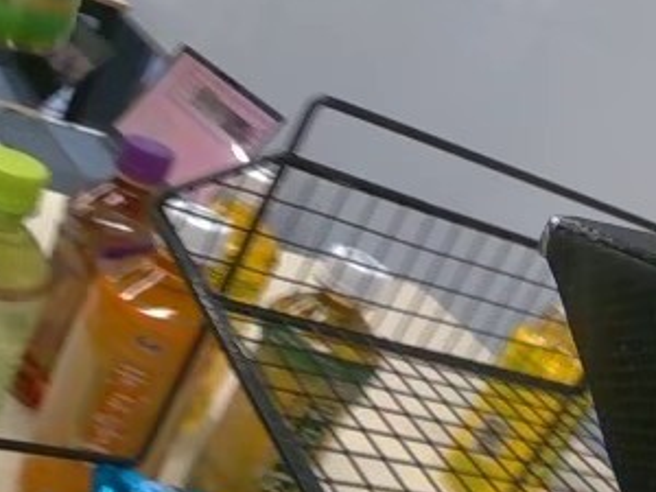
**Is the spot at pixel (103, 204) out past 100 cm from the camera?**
no

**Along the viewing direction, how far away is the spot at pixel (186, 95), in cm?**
Its depth is about 137.7 cm.

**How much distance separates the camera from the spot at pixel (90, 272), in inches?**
Roughly 16.7 in from the viewpoint.

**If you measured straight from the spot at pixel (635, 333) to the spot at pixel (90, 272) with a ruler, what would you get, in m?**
Around 0.366 m.

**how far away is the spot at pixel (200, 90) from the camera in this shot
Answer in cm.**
Looks like 136.9 cm.

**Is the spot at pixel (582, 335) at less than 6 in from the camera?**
yes

